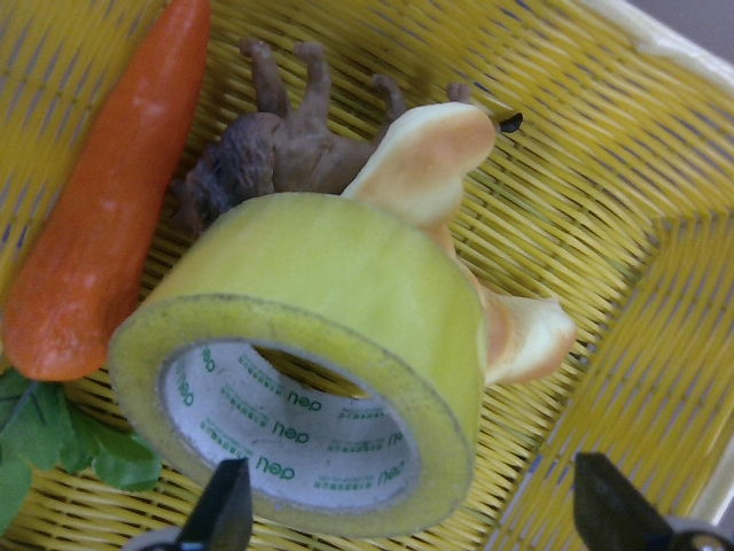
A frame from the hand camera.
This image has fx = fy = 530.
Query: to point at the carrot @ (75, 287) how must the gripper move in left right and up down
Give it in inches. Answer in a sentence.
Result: For a straight-on approach to the carrot @ (75, 287), shift the end effector 4.3 inches to the left and 2.0 inches up.
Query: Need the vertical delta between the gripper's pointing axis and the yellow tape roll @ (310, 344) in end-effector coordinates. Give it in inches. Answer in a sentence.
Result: For the arm to point straight at the yellow tape roll @ (310, 344), its up/down shift in the gripper's own frame is 1.7 inches up.
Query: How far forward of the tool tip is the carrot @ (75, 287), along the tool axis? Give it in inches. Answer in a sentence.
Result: The along-axis distance from the fingertips to the carrot @ (75, 287) works out to 0.9 inches.
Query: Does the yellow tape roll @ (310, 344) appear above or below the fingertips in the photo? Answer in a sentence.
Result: In the photo, the yellow tape roll @ (310, 344) is above the fingertips.
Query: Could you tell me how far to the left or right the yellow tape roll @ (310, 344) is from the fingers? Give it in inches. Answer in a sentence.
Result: The left/right gap between the gripper fingers and the yellow tape roll @ (310, 344) measures 1.0 inches to the left.
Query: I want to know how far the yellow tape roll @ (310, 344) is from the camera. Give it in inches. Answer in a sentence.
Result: The camera's distance to the yellow tape roll @ (310, 344) comes out to 5.1 inches.
